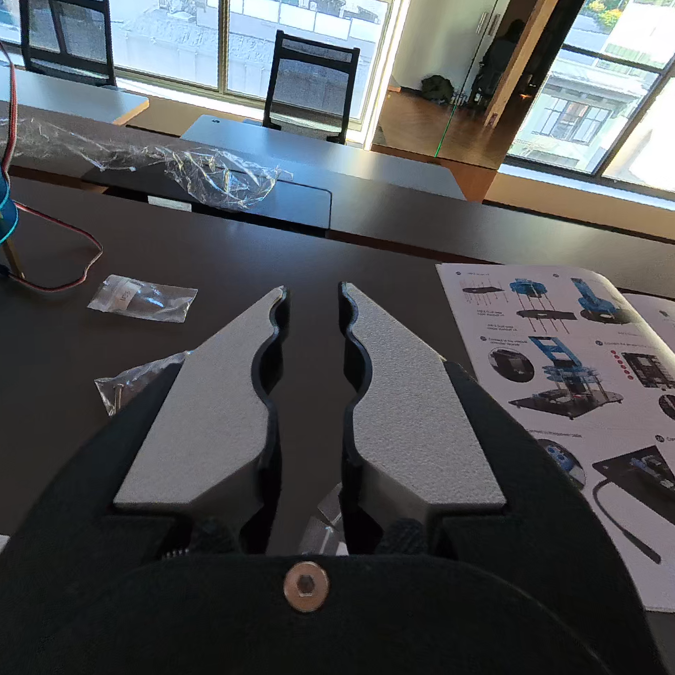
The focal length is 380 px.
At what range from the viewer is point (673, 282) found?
0.487 m

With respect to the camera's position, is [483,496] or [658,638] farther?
[658,638]

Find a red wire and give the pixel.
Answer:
(52, 290)

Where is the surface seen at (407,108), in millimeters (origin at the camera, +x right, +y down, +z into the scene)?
(477, -1605, 2620)

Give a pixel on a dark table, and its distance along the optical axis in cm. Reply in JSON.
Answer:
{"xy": [13, 433], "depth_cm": 18.3}

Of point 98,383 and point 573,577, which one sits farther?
point 98,383

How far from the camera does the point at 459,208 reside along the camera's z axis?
50.8 cm

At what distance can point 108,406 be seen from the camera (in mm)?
204

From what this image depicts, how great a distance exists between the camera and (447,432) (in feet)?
0.256

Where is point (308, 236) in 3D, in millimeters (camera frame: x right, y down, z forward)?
(-31, -102, 376)

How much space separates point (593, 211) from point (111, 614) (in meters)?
4.210

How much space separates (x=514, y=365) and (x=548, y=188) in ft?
11.821

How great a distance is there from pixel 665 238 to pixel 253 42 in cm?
398.1

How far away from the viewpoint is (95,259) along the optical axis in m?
0.280

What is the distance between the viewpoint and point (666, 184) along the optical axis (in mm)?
3550

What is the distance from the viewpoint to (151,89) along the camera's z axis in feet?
9.125

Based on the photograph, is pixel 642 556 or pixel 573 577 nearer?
pixel 573 577

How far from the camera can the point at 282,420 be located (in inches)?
8.85

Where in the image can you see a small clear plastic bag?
[143,298]

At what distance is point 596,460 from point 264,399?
25.7 centimetres
